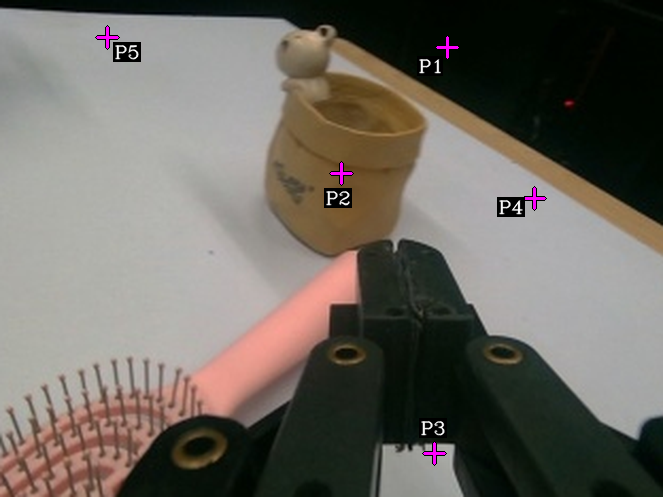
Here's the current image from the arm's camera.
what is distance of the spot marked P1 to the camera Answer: 157.7 centimeters
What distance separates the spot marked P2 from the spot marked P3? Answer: 13.2 centimeters
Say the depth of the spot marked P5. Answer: 46.5 centimeters
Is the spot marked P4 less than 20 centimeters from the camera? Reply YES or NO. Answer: NO
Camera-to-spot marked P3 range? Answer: 17.7 centimeters
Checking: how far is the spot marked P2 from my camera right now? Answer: 22.7 centimeters
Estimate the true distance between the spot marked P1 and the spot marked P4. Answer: 140.7 centimeters
